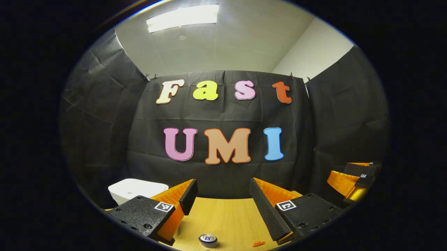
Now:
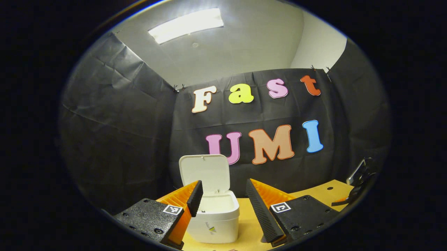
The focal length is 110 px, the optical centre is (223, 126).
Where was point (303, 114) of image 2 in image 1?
[266, 120]
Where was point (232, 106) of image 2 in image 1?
[194, 101]
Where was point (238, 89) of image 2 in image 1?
[204, 85]
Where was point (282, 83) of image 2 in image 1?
[251, 86]
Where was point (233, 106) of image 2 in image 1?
[195, 102]
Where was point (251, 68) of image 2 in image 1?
[229, 67]
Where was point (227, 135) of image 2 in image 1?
[184, 130]
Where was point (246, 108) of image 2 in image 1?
[207, 106]
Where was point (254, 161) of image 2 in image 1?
[207, 161]
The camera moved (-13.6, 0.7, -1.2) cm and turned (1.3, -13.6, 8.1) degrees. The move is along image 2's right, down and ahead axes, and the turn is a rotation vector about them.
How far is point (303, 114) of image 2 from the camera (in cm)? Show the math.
Match in image 1: (266, 120)
Lens distortion: too large to triangulate
Estimated depth ≈ 71.4 cm
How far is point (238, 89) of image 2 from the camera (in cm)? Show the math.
Match in image 1: (204, 85)
Lens distortion: too large to triangulate
Estimated depth ≈ 96.6 cm
